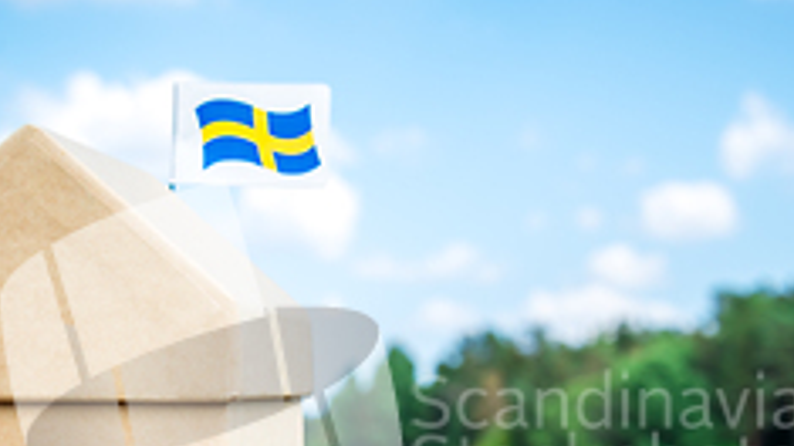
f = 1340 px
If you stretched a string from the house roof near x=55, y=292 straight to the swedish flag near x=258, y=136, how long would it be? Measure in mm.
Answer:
They're about 67mm apart.
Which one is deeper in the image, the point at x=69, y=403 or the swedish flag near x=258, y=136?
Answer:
It would be the swedish flag near x=258, y=136.
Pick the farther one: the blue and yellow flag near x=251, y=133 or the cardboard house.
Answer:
Probably the blue and yellow flag.
